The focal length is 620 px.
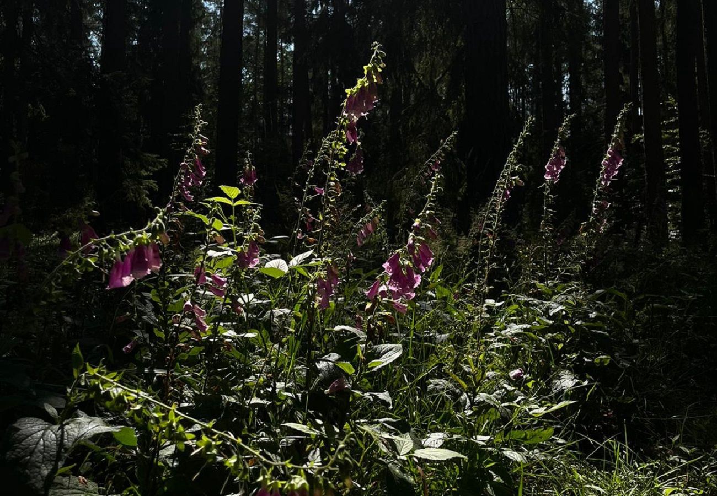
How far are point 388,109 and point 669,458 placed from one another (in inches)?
542

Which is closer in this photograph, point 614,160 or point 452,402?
point 452,402

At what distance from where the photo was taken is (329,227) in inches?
115

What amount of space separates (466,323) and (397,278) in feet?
2.78

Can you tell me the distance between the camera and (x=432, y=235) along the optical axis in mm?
2086

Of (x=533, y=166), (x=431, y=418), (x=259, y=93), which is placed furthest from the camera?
(x=259, y=93)

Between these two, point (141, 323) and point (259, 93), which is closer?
point (141, 323)

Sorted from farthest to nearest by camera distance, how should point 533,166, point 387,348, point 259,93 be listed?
1. point 259,93
2. point 533,166
3. point 387,348

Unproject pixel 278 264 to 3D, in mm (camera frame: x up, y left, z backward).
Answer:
(-55, 264, -2035)

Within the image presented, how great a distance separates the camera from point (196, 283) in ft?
6.30

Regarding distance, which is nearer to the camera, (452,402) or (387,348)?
(387,348)

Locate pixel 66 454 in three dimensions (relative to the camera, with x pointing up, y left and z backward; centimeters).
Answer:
(-49, 69, -145)

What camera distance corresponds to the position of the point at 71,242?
173cm

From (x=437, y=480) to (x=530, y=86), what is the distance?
8.21 metres

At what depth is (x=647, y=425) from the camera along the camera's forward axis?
10.8ft

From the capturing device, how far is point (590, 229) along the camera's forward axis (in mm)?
3850

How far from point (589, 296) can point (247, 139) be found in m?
19.0

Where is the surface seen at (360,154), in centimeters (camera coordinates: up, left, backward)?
(46, -1, -305)

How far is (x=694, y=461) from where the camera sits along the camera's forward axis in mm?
2744

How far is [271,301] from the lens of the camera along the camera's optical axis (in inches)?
98.2

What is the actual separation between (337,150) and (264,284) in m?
1.32

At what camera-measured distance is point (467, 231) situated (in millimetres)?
6312

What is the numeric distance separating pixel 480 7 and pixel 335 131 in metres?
5.14
